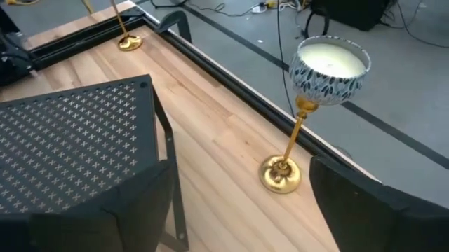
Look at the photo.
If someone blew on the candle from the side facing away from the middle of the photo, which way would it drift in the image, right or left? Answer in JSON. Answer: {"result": "left"}
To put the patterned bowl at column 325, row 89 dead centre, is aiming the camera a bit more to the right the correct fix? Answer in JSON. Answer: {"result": "yes"}
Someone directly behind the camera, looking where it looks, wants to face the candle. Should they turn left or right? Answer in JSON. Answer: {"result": "right"}
